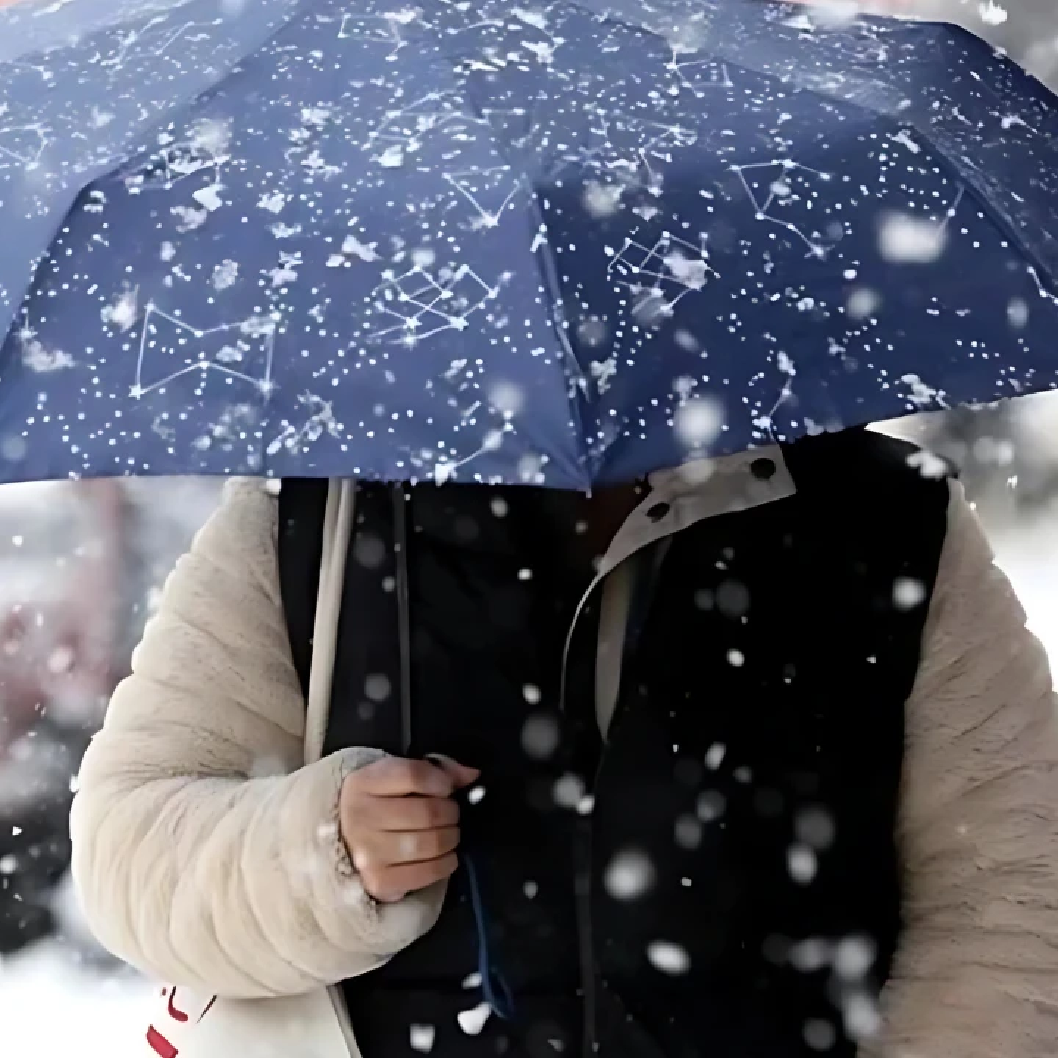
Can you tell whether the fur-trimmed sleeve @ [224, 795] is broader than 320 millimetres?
No.

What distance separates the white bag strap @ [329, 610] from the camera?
The camera is 197.1 centimetres from the white bag strap @ [329, 610].

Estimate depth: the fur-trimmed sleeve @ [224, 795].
Roughly 197.5 centimetres from the viewpoint.

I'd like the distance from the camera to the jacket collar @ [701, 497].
Approximately 189.5 centimetres.

